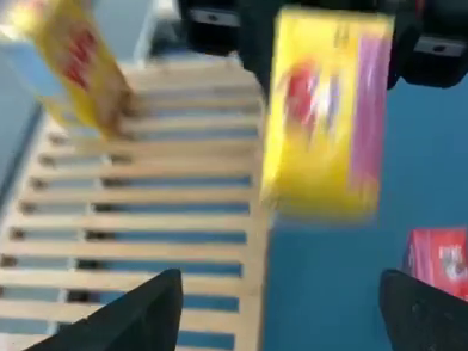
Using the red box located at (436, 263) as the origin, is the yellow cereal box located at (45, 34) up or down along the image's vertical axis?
Up.
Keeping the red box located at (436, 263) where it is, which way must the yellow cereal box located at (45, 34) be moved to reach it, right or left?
Right.
